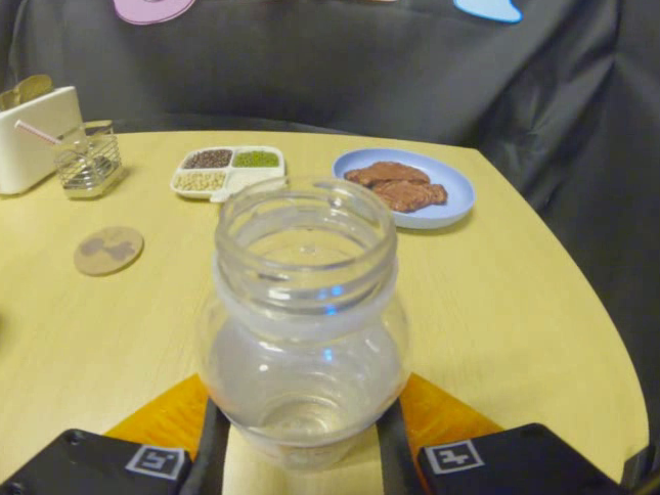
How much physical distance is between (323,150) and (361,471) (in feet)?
1.721

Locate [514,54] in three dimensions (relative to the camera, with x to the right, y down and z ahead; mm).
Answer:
(417, -476, 535)

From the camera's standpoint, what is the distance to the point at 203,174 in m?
0.426

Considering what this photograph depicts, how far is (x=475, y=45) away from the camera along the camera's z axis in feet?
1.807

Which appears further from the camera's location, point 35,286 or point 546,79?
point 546,79

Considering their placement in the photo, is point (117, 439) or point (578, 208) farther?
point (578, 208)

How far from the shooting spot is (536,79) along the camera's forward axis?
56.3 cm

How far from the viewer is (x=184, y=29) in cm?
56.9

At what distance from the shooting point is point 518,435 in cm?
7.1

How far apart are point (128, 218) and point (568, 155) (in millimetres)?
930

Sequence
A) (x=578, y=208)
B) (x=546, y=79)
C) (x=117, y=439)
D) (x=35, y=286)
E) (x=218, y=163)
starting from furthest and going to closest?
1. (x=578, y=208)
2. (x=546, y=79)
3. (x=218, y=163)
4. (x=35, y=286)
5. (x=117, y=439)

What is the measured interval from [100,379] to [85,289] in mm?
117

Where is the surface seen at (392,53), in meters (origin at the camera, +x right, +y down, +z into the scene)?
(0.143, -0.474, 0.600)

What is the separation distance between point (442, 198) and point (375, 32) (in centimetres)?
46.4

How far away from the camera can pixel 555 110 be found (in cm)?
58.9

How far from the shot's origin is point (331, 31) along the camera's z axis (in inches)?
22.60

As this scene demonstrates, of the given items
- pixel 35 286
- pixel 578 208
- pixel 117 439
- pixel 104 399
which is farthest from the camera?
pixel 578 208

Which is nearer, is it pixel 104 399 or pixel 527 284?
pixel 104 399

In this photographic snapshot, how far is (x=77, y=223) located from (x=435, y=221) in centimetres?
45.2

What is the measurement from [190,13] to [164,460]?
2.869ft

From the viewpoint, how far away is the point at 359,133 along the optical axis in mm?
750

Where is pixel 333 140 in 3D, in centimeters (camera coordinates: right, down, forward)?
(0.8, -22.6, 59.3)

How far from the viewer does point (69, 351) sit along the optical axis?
0.215 metres
